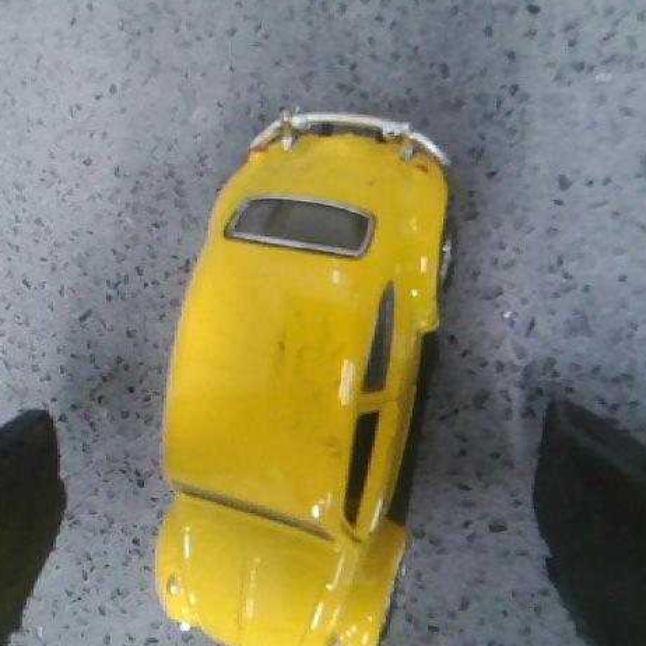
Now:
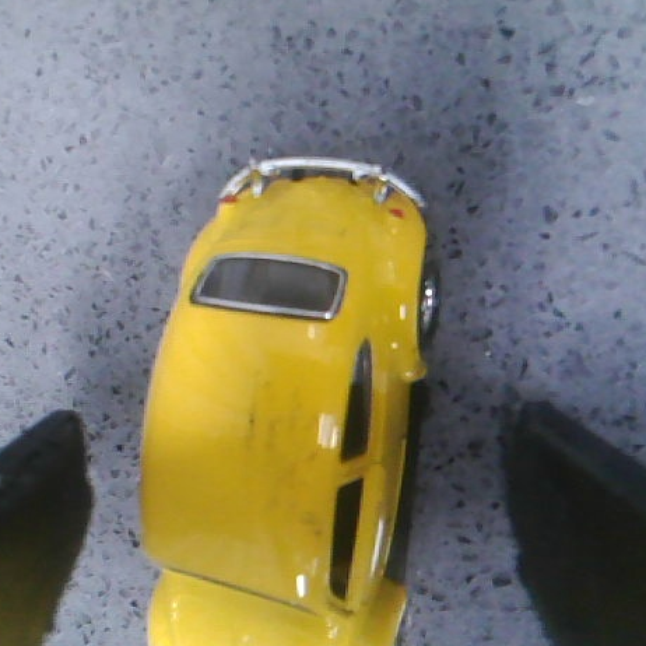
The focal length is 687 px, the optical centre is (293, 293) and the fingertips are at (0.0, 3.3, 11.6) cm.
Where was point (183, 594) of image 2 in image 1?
[196, 519]
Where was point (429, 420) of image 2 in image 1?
[438, 372]
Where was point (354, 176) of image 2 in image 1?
[383, 133]
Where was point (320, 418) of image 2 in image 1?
[347, 347]
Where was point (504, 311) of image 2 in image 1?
[515, 271]
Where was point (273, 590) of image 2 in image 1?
[289, 509]
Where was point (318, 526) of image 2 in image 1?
[338, 448]
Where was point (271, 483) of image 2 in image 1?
[296, 406]
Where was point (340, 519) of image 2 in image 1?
[357, 447]
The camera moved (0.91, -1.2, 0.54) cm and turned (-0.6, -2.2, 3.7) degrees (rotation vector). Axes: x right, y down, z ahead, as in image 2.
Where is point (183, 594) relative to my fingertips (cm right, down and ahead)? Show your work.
Same point in image 1: (196, 519)
Lens distortion: small
Without the rotation = (196, 519) rotated by (0.6, 2.2, -3.7) degrees = (237, 515)
Disparity in y = 515 - 594 = -79 px
Pixels from centre = 515 - 293 = 222 px
Depth = (focal length · move down - pixels from centre · move ahead) / disparity = (687 · (-1.2) - 222 · 0.54) / (-79) = (-824.4 - 119.88) / (-79) = -944.28 / (-79) = 12.0 cm
Right of the camera = (x - centre x) · depth / focal length = (183 - 293) · 12.0 / 687 = -1.9 cm
Down from the camera = (y - centre y) · depth / focal length = (594 - 293) · 12.0 / 687 = 5.3 cm
Offset = (right, down, depth) - fingertips = (-1.9, 5.3, 12.0) - (0.0, 3.3, 11.6) = (-1.9, 2.0, 0.4) cm
If I closed now, would that point be between the fingertips? no
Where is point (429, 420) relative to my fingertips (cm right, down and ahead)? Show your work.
Same point in image 1: (438, 372)
Lens distortion: small
Without the rotation = (438, 372) rotated by (0.6, 2.2, -3.7) degrees = (470, 355)
Disparity in y = 355 - 420 = -65 px
Pixels from centre = 355 - 293 = 62 px
Depth = (focal length · move down - pixels from centre · move ahead) / disparity = (687 · (-1.2) - 62 · 0.54) / (-65) = (-824.4 - 33.48) / (-65) = -857.88 / (-65) = 13.2 cm
Right of the camera = (x - centre x) · depth / focal length = (429 - 293) · 13.2 / 687 = 2.6 cm
Down from the camera = (y - centre y) · depth / focal length = (420 - 293) · 13.2 / 687 = 2.4 cm
Offset = (right, down, depth) - fingertips = (2.6, 2.4, 13.2) - (0.0, 3.3, 11.6) = (2.6, -0.9, 1.6) cm
If I closed now, would that point be between the fingertips? no
